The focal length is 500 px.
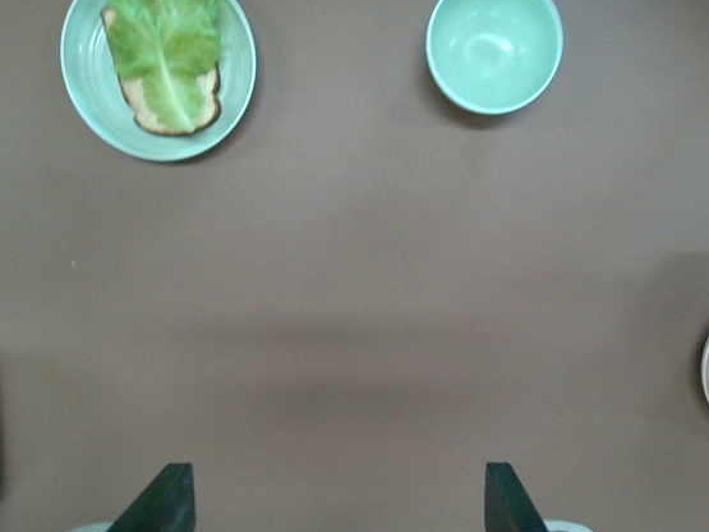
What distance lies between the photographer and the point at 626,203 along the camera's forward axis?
1.811ft

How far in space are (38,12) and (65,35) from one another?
5.0cm

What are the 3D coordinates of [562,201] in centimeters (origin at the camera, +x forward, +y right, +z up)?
(55.4, 23.6, 7.3)

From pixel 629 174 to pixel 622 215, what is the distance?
4.6 cm

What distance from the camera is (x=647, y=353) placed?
56.9 cm

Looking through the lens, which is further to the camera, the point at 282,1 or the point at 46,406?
the point at 46,406

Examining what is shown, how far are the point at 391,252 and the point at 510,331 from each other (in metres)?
0.167

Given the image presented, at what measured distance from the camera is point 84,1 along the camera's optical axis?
0.534m

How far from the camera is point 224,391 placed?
585mm

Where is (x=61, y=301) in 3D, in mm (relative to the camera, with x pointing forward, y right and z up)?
(579, -338, -41)

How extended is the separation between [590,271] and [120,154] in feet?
1.797

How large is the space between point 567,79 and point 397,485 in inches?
19.98

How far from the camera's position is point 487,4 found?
512mm

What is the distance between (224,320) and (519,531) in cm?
50.3

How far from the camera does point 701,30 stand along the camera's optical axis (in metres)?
0.531

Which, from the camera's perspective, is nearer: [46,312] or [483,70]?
[483,70]

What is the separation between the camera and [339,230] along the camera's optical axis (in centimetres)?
56.3

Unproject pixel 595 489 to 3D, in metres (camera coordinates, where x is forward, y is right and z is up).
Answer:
(0.587, 0.299, -0.276)

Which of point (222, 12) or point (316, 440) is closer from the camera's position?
point (222, 12)

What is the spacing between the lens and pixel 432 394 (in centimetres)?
57.9

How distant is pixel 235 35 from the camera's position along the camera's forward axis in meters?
0.538
